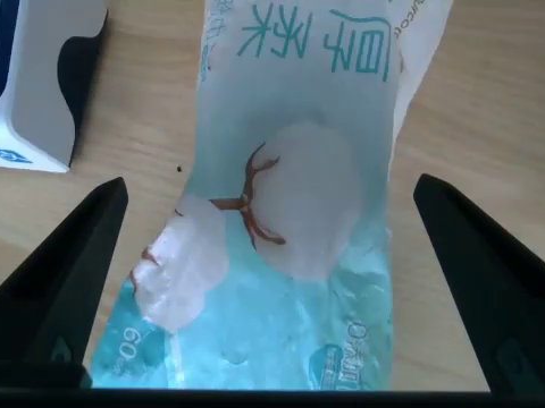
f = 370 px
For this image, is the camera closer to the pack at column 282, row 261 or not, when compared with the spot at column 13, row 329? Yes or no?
No
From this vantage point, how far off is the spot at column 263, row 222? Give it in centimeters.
Around 11.9 cm
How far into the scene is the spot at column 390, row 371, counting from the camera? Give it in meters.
Around 0.128 m
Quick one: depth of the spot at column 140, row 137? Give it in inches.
Around 8.4 in
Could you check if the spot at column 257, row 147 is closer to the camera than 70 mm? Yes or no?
No
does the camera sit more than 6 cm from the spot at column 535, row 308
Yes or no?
Yes
